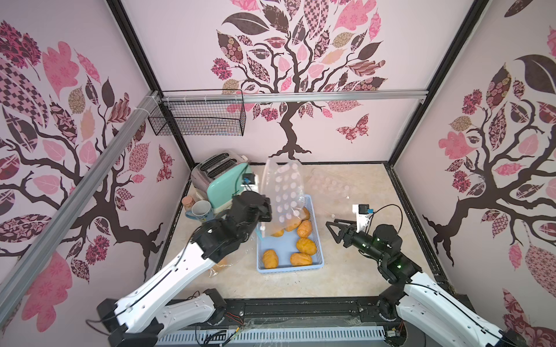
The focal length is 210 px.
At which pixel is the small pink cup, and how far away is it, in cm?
(188, 201), 92.7 cm
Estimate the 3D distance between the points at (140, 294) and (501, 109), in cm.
107.2
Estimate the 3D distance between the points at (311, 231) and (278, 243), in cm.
15.5
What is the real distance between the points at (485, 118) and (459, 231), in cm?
42.3
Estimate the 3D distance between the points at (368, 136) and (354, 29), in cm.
54.0
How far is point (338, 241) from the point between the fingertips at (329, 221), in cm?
9.1
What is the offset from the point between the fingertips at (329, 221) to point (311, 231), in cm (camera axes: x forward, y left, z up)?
19.0, 4.1, -8.0
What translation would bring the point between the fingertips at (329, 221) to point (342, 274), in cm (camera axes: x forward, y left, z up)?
9.3, -6.9, -23.2
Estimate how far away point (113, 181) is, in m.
0.693
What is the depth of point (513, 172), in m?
0.619
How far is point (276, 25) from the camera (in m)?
0.750
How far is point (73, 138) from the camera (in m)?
0.563
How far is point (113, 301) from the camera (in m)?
0.404
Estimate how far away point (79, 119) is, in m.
0.581
